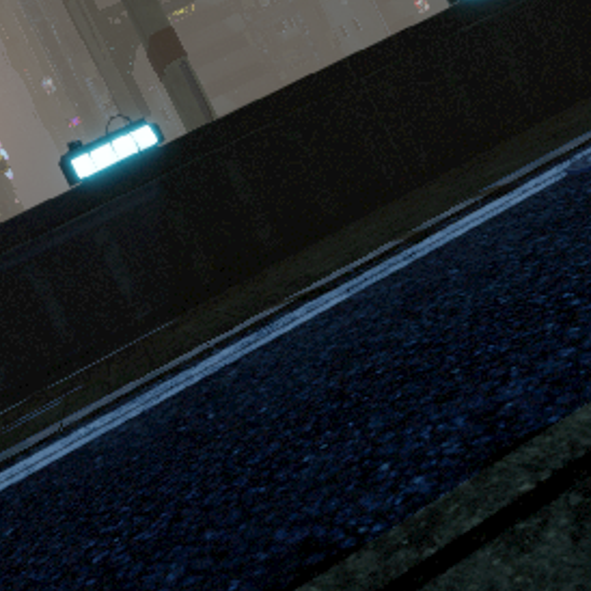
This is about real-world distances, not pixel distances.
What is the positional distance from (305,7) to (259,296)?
68.4 m

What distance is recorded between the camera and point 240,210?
8580 millimetres

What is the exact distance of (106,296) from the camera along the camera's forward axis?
26.8 ft

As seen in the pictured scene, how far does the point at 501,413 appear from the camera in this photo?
2034mm

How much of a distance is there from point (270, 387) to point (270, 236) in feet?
17.8

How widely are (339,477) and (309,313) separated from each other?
8.61 feet

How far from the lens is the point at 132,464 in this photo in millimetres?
3268

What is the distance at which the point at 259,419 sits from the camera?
301cm

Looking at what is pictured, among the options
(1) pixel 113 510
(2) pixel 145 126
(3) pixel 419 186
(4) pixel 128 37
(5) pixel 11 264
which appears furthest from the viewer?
(4) pixel 128 37

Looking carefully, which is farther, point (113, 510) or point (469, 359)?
point (113, 510)

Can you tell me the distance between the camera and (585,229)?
136 inches

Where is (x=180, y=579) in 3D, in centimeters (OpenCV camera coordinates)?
(-33, 78, 198)

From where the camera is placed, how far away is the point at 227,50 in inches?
2364

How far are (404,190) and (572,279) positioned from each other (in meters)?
6.48

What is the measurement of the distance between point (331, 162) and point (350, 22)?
62.5 meters

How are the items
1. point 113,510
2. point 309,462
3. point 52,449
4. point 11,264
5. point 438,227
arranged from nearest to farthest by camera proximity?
point 309,462 < point 113,510 < point 52,449 < point 438,227 < point 11,264

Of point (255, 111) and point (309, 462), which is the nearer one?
point (309, 462)

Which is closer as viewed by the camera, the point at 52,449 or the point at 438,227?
the point at 52,449

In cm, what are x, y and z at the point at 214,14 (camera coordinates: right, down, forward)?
(-739, -2543, 5966)

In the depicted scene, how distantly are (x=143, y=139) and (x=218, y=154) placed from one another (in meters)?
0.96

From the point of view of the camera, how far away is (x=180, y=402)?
159 inches

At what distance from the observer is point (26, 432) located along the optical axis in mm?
5615

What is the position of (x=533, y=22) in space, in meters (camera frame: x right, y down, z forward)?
(3.27, -3.82, 9.65)
